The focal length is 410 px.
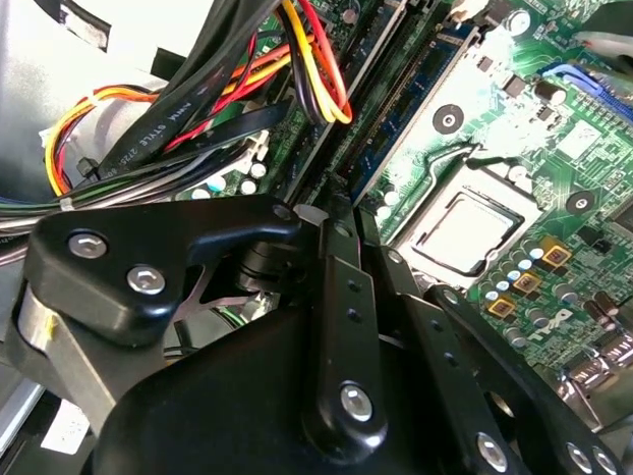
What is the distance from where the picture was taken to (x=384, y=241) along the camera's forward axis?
18.5 cm

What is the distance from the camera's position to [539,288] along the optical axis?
0.204 metres

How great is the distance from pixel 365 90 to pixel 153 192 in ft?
0.273

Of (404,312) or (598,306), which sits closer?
(404,312)

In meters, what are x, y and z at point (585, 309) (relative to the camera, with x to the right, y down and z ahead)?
(0.140, 0.037, 0.210)

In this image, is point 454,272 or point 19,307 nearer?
point 19,307

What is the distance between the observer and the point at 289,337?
80 mm

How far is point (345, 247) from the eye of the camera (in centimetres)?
11.7

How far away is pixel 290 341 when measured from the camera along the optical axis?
0.079 m

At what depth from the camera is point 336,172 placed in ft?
0.541

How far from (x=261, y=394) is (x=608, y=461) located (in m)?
0.073

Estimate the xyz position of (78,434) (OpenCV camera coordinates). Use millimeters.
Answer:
(-78, 65, 131)

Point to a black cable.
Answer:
(156, 117)

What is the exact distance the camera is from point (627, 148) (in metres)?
0.163

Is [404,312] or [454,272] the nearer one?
[404,312]

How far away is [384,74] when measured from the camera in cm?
14.3

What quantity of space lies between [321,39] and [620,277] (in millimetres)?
199

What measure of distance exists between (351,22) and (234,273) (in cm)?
9.0
